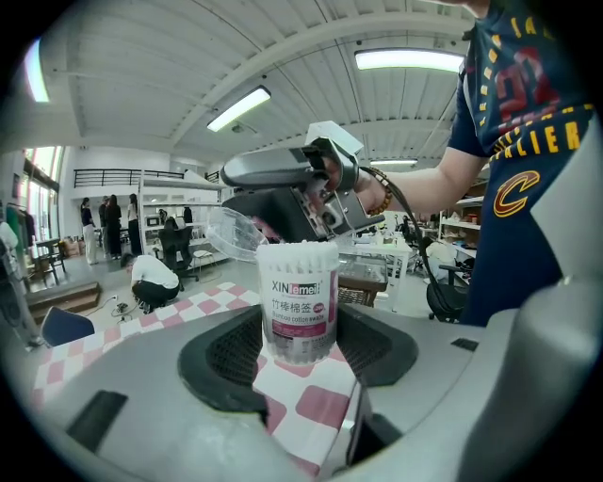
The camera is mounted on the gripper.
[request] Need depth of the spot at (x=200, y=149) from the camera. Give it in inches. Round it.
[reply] 107 inches
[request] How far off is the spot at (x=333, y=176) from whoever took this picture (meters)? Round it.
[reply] 0.15 meters
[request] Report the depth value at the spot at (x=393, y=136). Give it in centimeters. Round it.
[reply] 247 centimeters
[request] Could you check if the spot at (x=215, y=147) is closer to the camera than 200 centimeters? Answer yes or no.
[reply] no
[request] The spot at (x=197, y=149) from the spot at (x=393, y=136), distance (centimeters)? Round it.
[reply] 459 centimeters
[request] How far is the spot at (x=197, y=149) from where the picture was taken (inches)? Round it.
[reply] 104 inches
